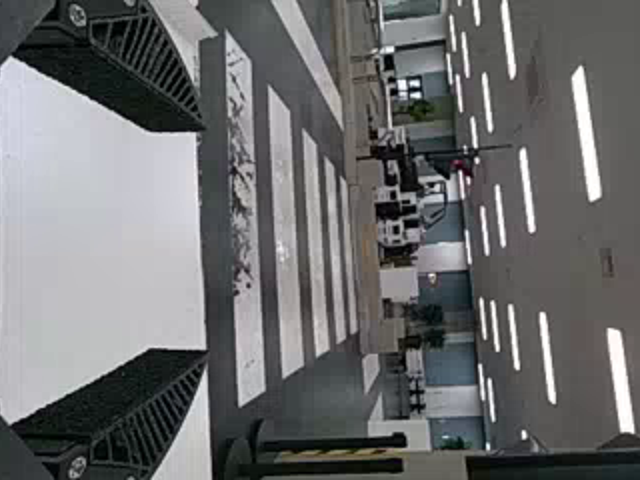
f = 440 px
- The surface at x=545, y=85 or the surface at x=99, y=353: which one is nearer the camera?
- the surface at x=99, y=353
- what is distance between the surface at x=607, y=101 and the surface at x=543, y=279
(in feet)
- 9.9 ft
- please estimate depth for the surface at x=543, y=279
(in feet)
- 19.0 ft
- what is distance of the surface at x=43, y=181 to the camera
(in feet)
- 1.4 ft
